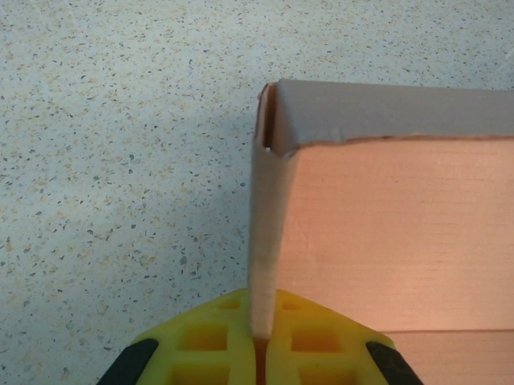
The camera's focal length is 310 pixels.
- Please give the horizontal and the vertical move that line up the jaws with the paper box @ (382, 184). Report lengths in m. Number only. Count left and up as positive.
= (-0.036, +0.033)
- In this picture, how far from the camera is the paper box? Report lengths in m. Number only.
= 0.092
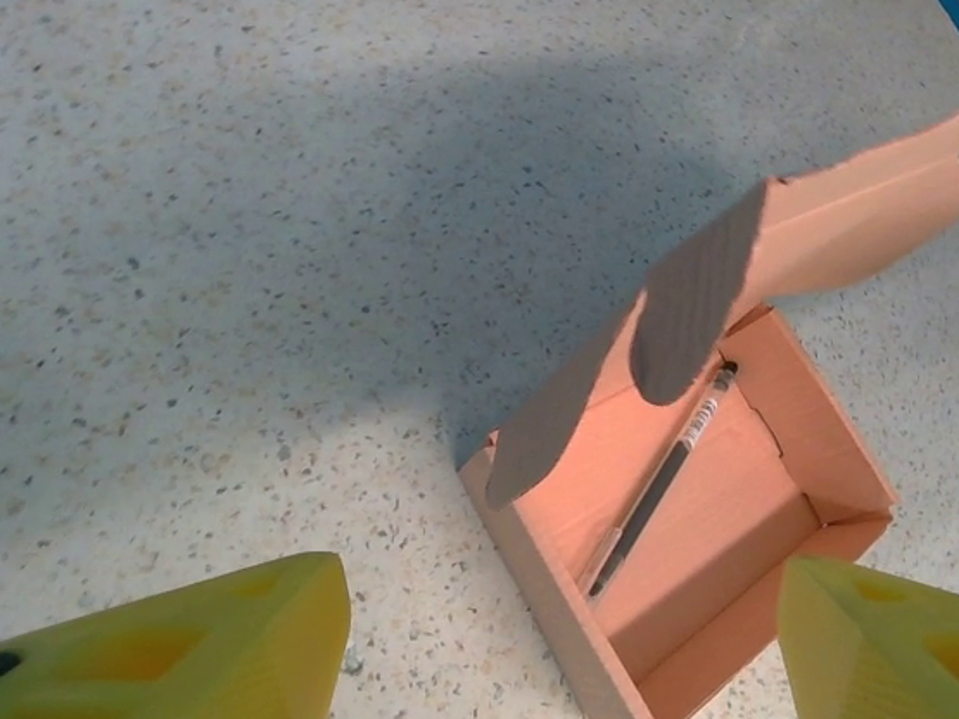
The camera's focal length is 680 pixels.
- In this picture, how far from the camera is the pen? Report lengths in m. Number only.
= 0.265
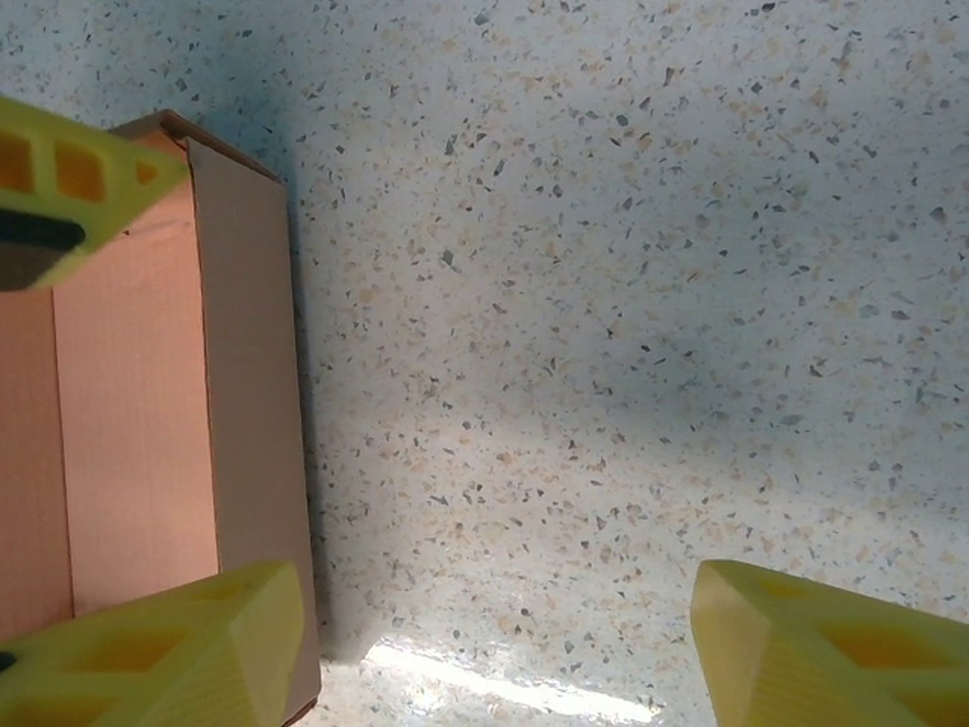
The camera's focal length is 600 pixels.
- In this picture, how far from the camera is the box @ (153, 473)? Report lengths in m. Number only.
= 0.194
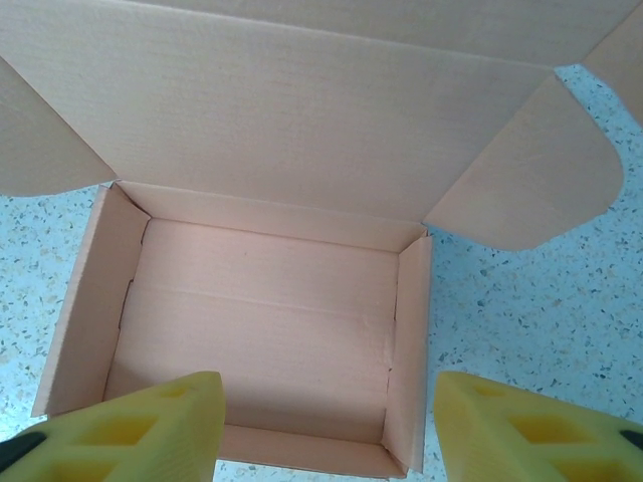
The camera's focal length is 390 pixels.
- In this picture, how far from the camera is the paper box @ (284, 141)? Report lengths in m. Number only.
= 0.124
